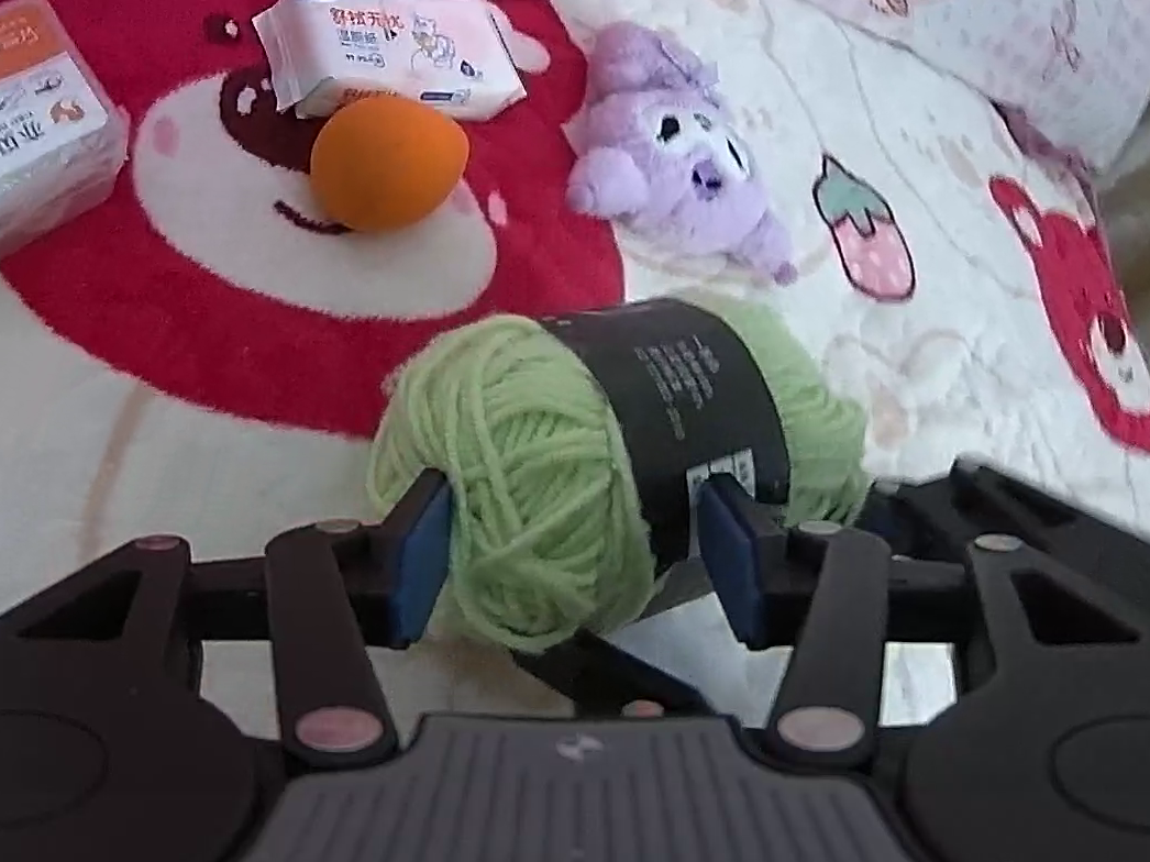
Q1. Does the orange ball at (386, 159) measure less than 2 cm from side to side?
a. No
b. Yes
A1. a

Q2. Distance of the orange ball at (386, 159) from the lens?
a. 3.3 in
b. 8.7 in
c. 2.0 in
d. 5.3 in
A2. b

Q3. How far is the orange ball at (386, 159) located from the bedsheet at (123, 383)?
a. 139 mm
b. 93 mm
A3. b

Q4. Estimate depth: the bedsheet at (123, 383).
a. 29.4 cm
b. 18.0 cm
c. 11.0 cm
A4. b

